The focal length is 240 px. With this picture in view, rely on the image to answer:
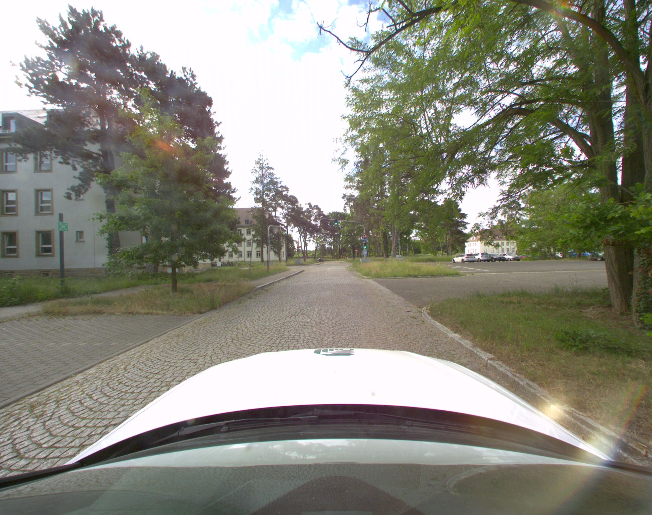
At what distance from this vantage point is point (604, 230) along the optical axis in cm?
292

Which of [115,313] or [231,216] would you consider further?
[231,216]

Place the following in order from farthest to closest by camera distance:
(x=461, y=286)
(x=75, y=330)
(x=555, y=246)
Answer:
1. (x=461, y=286)
2. (x=75, y=330)
3. (x=555, y=246)

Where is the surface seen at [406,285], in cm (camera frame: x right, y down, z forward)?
(379, 144, 1214)

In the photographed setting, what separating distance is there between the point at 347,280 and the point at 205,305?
361 inches

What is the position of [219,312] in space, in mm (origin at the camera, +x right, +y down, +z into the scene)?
(-3404, 1717, 7487)

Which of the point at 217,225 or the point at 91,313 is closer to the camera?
the point at 91,313

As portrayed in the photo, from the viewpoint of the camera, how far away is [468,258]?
126 ft

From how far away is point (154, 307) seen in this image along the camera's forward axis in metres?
7.90

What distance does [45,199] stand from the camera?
21.5m

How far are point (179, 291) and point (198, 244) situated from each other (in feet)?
8.58

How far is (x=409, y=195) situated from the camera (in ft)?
22.4

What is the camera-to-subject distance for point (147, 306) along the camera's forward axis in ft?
26.1

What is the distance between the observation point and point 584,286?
6.81 meters

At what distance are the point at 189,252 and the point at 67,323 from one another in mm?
3800

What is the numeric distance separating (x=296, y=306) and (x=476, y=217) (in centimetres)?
616

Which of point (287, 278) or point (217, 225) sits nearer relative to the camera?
point (217, 225)

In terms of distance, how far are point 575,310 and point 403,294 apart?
5062 millimetres

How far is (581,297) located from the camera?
646 centimetres

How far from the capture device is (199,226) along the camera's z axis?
10246 millimetres

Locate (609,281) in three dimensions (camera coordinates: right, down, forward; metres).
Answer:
(5.46, 0.48, 4.78)

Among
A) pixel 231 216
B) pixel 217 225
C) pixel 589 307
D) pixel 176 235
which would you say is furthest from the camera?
pixel 231 216

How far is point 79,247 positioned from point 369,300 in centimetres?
2521
